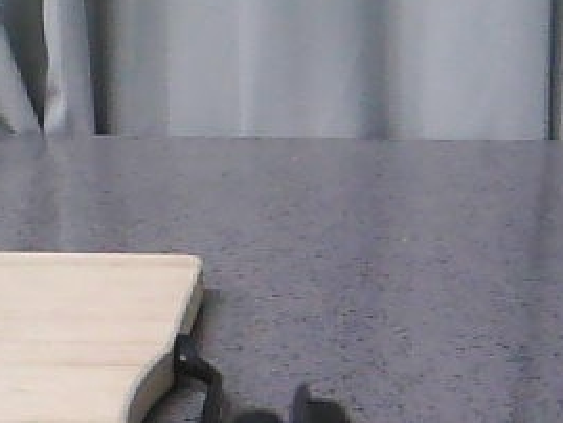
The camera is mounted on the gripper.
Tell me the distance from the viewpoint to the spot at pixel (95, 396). 0.342 m
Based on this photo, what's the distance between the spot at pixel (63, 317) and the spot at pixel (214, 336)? 0.063 m
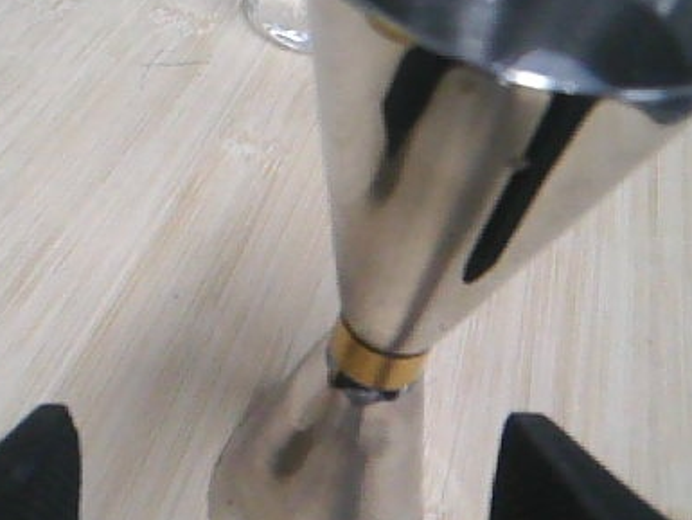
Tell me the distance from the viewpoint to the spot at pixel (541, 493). 0.100 m
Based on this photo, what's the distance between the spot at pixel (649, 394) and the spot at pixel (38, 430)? 0.149 m
